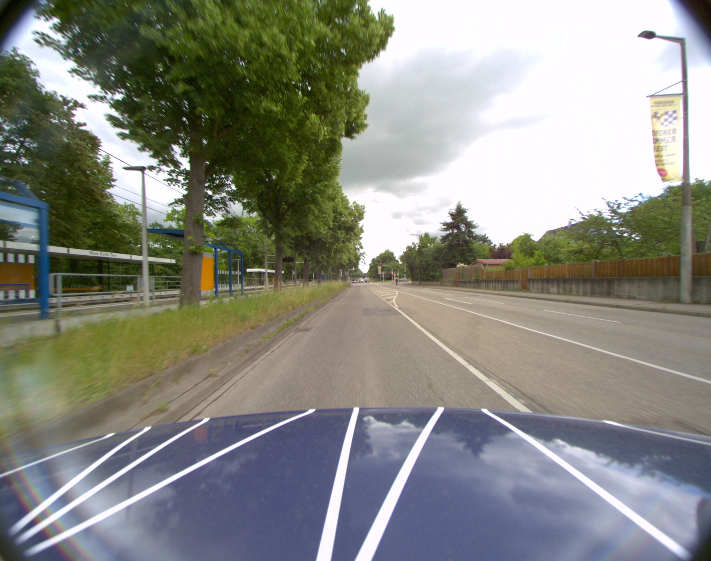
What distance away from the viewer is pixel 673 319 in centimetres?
814

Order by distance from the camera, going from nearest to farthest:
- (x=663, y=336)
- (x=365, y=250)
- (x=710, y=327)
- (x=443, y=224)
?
(x=663, y=336)
(x=710, y=327)
(x=443, y=224)
(x=365, y=250)

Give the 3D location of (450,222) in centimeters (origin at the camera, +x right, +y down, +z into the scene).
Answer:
(1513, -988, 4052)

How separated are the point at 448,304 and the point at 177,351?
13.7 meters

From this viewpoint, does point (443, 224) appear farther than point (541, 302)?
Yes

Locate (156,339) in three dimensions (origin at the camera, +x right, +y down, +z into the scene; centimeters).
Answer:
(-320, 90, 398)

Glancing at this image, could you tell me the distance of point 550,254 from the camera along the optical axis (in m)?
26.6

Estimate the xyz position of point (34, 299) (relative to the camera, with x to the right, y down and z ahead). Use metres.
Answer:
(-6.10, 0.31, 4.73)

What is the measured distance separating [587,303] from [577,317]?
13.3 ft

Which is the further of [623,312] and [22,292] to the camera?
[623,312]

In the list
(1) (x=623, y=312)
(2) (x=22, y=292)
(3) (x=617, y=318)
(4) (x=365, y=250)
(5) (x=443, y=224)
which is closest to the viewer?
(2) (x=22, y=292)

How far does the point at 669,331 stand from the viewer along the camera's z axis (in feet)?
21.8

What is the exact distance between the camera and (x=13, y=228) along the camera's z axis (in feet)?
14.8

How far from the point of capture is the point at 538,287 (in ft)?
63.2

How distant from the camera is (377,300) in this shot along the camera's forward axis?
760 inches

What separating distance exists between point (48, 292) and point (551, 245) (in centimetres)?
3458

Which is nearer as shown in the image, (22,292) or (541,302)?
(22,292)

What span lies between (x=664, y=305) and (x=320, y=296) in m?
16.4

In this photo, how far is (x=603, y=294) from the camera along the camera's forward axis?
1407 centimetres

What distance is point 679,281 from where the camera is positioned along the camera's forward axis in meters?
10.6

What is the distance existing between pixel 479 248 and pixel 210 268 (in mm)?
41947

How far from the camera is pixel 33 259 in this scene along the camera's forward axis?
4705mm

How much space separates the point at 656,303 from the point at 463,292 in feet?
44.6
